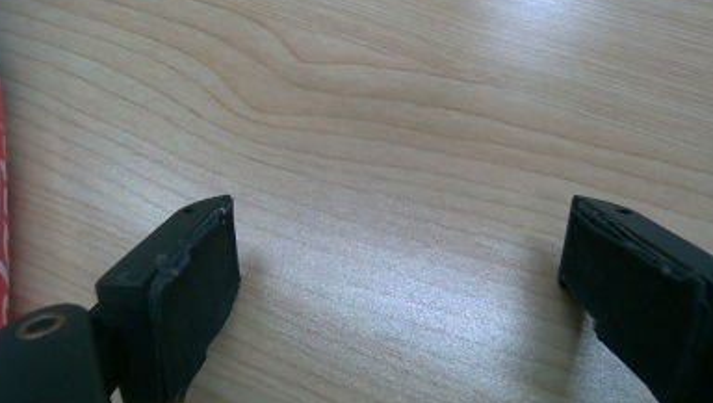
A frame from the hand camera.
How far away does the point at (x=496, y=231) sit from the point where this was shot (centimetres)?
10.9 centimetres
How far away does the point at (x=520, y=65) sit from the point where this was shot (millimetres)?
136 millimetres
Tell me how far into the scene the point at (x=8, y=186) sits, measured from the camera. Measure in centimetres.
11.9 centimetres
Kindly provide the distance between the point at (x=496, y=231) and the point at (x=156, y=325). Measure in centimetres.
8.4 centimetres
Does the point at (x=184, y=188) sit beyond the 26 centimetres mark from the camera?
No
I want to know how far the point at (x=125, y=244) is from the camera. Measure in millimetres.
110 millimetres
